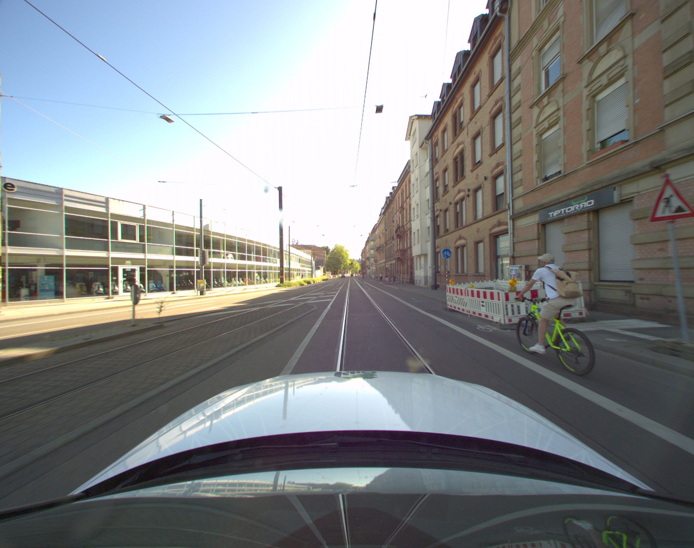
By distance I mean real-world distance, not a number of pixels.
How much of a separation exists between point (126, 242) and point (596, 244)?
27155 millimetres

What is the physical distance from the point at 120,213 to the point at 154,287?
603 cm

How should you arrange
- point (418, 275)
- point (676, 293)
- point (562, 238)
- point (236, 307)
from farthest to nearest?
point (418, 275) > point (236, 307) > point (562, 238) > point (676, 293)

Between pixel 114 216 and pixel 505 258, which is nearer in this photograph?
pixel 505 258

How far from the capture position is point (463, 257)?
18566 millimetres

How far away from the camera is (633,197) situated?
716cm

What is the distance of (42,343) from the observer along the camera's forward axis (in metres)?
5.49

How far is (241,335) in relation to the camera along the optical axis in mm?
6421

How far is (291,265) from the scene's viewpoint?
52.1 metres

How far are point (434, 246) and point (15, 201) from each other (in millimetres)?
27988

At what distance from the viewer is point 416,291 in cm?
2024

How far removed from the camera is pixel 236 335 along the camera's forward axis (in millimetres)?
6352

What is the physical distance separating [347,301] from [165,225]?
750 inches

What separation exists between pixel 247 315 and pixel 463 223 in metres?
15.6

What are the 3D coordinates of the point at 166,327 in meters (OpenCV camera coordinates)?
(-5.49, 1.60, 7.68)

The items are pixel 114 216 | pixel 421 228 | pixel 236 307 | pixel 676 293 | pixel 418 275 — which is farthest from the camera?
pixel 418 275

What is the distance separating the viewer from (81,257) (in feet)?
57.8

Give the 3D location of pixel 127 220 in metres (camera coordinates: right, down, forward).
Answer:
(-17.72, -4.04, 20.54)

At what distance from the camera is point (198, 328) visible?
23.9ft

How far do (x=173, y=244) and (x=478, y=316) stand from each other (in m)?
24.3

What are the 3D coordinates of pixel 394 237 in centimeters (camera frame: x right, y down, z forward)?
(766, -609, 4627)

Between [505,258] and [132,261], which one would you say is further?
[132,261]

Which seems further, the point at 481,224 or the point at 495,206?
the point at 481,224
